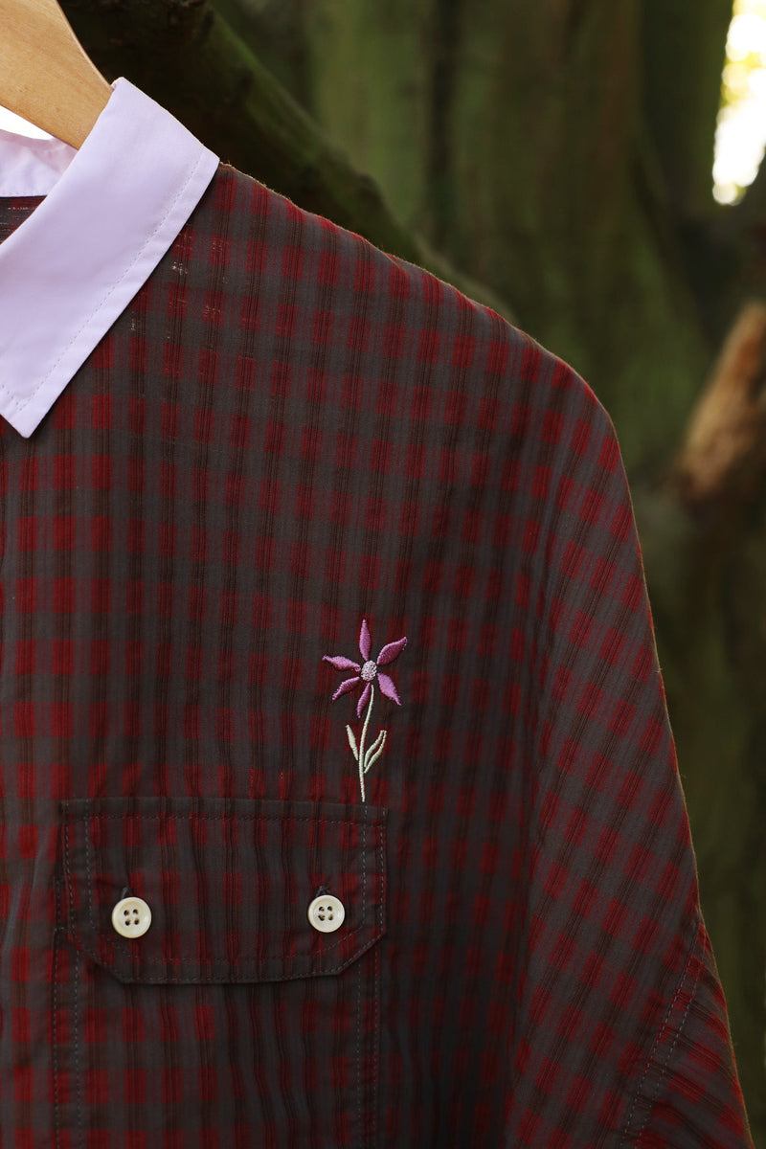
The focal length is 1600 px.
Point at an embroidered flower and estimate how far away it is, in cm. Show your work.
Pixel: (368, 694)
Edge pixels: (363, 799), (366, 619)
Size in the image = √((366 - 363)² + (799 - 619)²) = 180 px
Real size ≈ 7.0 cm
Depth = focal length × real size / size in the image = 1600 × 7.0 / 180 = 62.2 cm
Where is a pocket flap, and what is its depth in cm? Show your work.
Pixel: (220, 885)
Edge pixels: (62, 883), (384, 887)
Size in the image = √((384 - 62)² + (887 - 883)²) = 322 px
Real size ≈ 12.0 cm
Depth = focal length × real size / size in the image = 1600 × 12.0 / 322 = 59.6 cm
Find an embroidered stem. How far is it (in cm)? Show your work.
Pixel: (363, 737)
Edge pixels: (362, 799), (371, 683)
Size in the image = √((371 - 362)² + (799 - 683)²) = 116 px
Real size ≈ 4.5 cm
Depth = focal length × real size / size in the image = 1600 × 4.5 / 116 = 62.1 cm
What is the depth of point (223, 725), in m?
0.605
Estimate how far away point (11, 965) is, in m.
0.572
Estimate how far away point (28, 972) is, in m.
0.572
